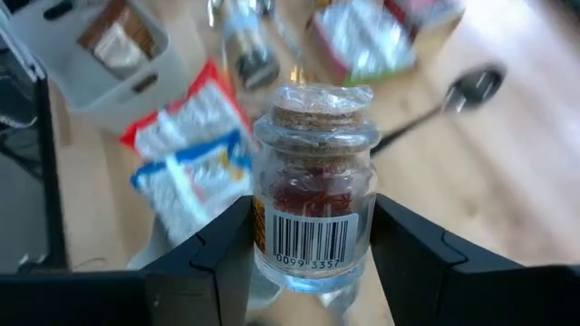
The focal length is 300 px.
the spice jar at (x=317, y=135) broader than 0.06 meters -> No.
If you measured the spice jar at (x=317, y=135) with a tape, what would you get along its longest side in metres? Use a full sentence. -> A ruler laid along the spice jar at (x=317, y=135) would read about 0.063 meters.
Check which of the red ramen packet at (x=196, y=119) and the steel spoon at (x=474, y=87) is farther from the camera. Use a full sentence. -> Seen from the camera, of the red ramen packet at (x=196, y=119) and the steel spoon at (x=474, y=87) the further one is the steel spoon.
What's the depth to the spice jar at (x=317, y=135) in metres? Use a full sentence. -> The z-distance from the camera to the spice jar at (x=317, y=135) is 0.079 meters.
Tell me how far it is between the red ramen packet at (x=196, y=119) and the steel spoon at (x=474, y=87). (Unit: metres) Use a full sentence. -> The estimated distance from the steel spoon at (x=474, y=87) to the red ramen packet at (x=196, y=119) is 0.324 meters.
